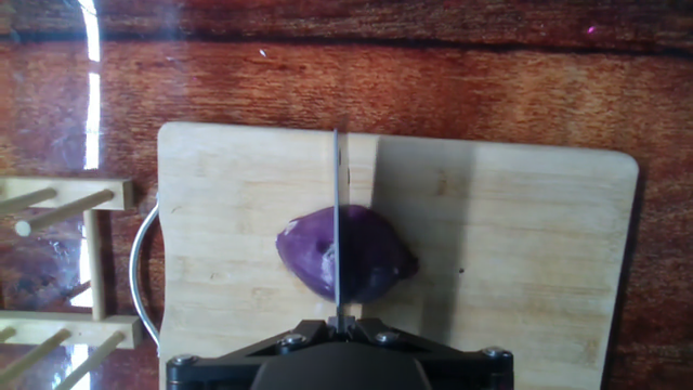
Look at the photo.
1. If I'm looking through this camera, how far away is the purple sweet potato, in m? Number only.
0.324
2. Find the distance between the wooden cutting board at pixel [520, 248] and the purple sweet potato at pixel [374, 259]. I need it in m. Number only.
0.108
